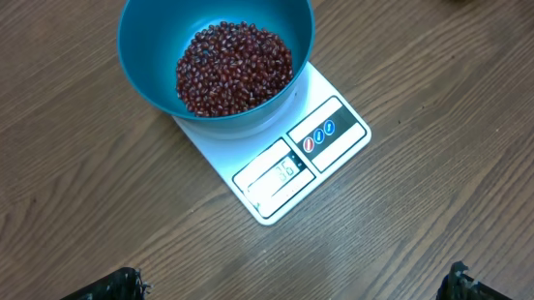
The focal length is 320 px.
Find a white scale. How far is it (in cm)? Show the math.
Location: (273, 158)
Opposite edges: (219, 174), (329, 83)
Size in the image = √((329 - 219)² + (174 - 83)²) = 143 px
True size ≈ 15.2 cm
Depth = focal length · true size / size in the image = 320 · 15.2 / 143 = 34.0 cm
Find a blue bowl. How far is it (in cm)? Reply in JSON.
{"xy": [162, 23], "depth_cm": 30.6}
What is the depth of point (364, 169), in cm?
34.2
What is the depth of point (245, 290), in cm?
31.6
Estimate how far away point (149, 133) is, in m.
0.356
